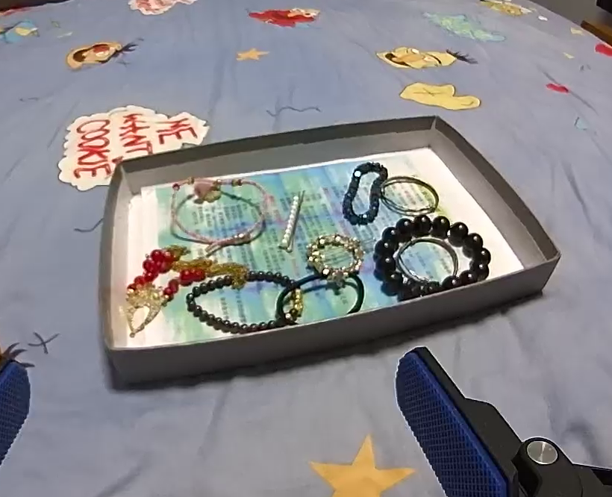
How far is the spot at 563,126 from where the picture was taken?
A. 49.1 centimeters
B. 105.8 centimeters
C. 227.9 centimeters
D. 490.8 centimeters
A

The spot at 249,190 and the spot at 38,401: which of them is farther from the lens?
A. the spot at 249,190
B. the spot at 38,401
A

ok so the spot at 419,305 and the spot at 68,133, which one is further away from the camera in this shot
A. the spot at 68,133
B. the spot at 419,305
A

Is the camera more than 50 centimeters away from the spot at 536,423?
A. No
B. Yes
A

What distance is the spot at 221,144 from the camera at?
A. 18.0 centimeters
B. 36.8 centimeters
B

